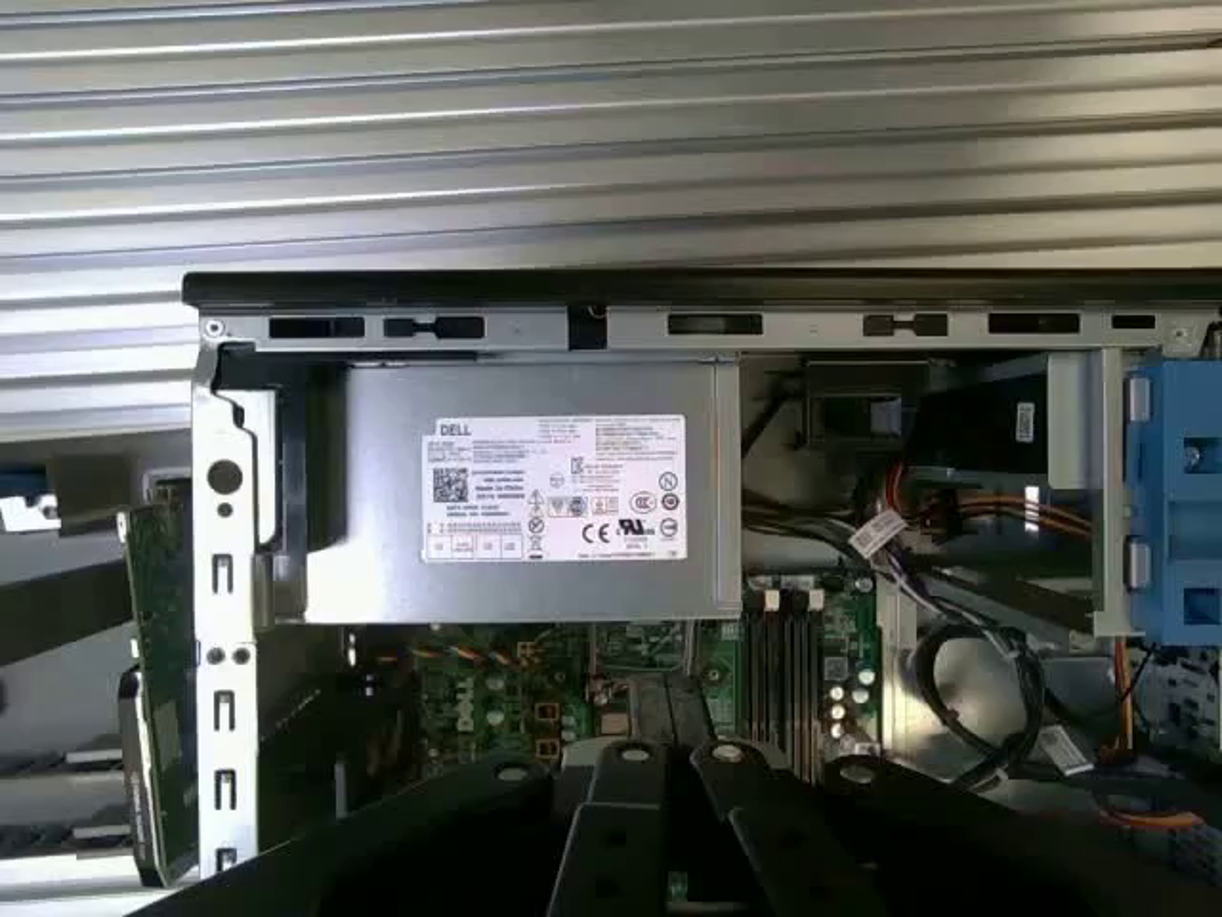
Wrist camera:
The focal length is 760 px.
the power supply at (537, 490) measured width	75 mm.
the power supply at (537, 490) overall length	116 mm.
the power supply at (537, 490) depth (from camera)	223 mm.
